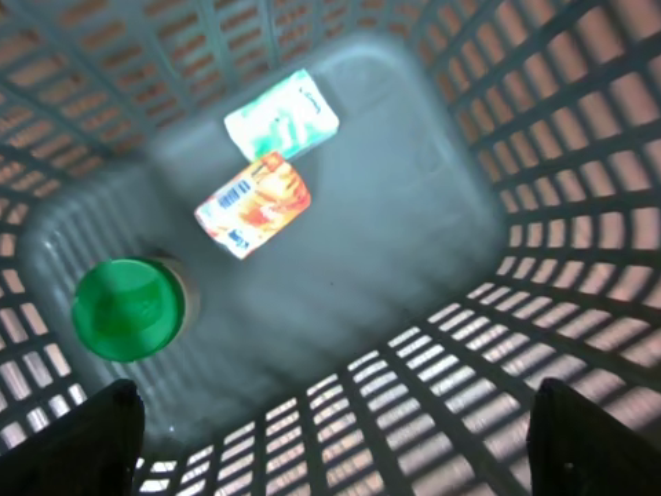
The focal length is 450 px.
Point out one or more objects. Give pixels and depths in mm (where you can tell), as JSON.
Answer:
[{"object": "grey mesh basket", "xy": [585, 164]}, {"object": "green-and-white packet", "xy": [281, 116], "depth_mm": 337}, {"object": "orange packet", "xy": [252, 204], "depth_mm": 314}, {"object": "green-lidded jar", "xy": [128, 309], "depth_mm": 271}]

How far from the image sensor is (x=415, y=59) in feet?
1.200

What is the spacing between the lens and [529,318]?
10.85 inches

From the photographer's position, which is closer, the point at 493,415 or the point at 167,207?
the point at 493,415

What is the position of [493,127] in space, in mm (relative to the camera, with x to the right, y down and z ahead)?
(117, -87, 327)

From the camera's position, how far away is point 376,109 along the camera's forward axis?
37.4cm

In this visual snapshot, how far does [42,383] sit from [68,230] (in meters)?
0.120

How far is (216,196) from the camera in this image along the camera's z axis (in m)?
0.318

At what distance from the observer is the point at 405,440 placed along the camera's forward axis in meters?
0.227

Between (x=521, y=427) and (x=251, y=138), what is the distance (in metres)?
0.256

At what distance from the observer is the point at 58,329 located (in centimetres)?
33.9

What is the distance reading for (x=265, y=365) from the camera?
36.2 cm

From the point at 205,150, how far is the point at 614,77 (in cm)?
27.6

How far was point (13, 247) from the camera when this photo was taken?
0.326m

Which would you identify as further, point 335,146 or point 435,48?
point 335,146

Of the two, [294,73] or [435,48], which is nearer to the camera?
[435,48]

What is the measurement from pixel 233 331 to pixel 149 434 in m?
0.107

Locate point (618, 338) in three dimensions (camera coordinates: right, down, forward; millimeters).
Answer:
(135, 42, 214)
